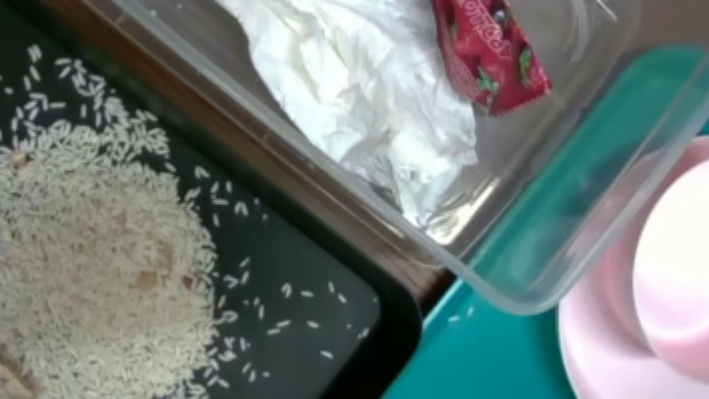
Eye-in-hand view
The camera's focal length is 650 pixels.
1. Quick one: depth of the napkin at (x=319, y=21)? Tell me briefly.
0.298 m, roughly.
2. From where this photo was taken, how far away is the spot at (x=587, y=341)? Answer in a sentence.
It's about 0.359 m away.
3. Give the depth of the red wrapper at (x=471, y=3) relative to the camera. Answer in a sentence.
The depth is 0.287 m.
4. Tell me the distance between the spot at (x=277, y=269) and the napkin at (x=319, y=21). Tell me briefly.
About 0.122 m apart.
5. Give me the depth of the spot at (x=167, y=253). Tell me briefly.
Maybe 0.316 m.
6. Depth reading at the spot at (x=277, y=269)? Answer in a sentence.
I'd say 0.330 m.
